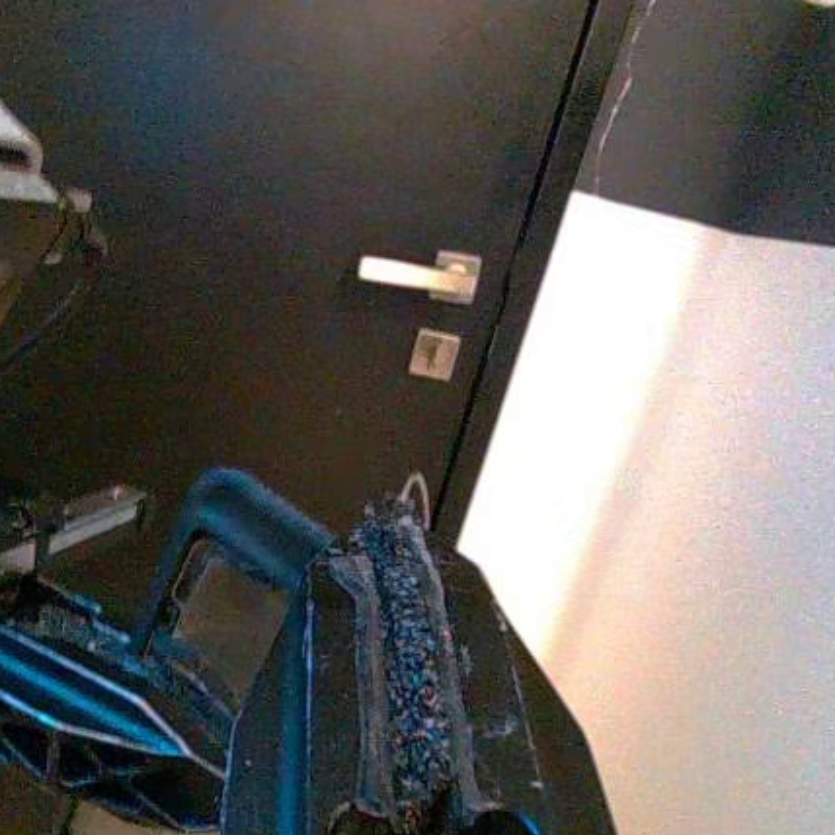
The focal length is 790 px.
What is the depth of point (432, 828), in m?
0.066
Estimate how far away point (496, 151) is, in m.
0.822
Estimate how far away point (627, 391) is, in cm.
90.9
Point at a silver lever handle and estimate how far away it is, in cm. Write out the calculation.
Position in the image: (451, 281)
Edge pixels: (362, 259), (477, 282)
Apparent span = √((477 − 362)² + (282 − 259)²) = 117 px
Real span ≈ 12.7 cm
Distance from the camera = focal length × real span ÷ apparent span = 790 × 12.7 ÷ 117 = 85.8 cm
